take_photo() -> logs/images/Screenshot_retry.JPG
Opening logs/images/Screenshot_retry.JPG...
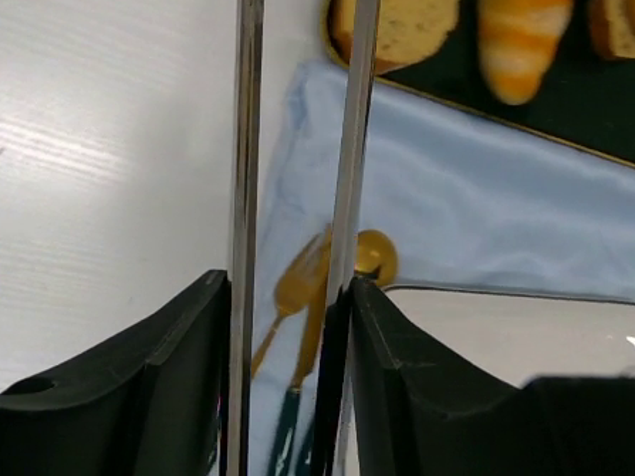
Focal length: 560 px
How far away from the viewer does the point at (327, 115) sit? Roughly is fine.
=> I'd say 14 inches.
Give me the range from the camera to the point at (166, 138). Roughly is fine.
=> 13 inches, roughly.
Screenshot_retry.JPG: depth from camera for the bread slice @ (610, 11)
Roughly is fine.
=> Close to 15 inches.
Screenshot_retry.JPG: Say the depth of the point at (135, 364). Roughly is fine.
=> Looks like 3 inches.
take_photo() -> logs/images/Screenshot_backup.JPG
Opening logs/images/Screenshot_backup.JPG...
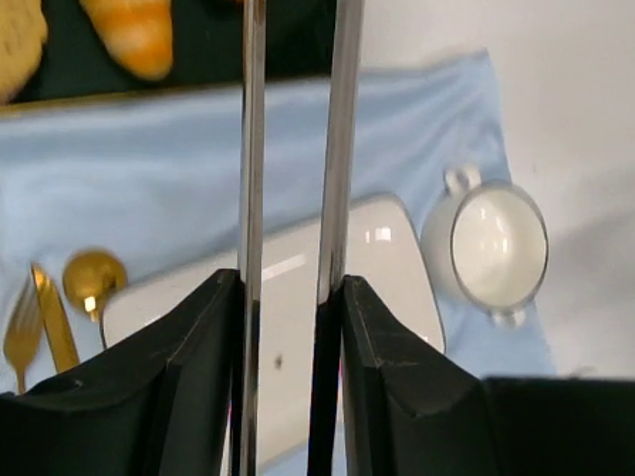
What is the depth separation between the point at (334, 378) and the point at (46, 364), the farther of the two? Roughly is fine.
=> Approximately 9 inches.
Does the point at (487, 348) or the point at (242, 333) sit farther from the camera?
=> The farther one is the point at (487, 348).
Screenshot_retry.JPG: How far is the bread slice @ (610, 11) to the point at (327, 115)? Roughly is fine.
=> They're about 9 inches apart.
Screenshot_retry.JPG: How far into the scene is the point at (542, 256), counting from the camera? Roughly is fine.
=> I'd say 17 inches.
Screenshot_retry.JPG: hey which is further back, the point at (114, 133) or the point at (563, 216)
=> The point at (563, 216) is the farther one.
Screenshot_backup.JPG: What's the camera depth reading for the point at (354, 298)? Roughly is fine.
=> Maybe 5 inches.
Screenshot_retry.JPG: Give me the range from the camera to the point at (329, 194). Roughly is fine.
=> It's 14 inches away.
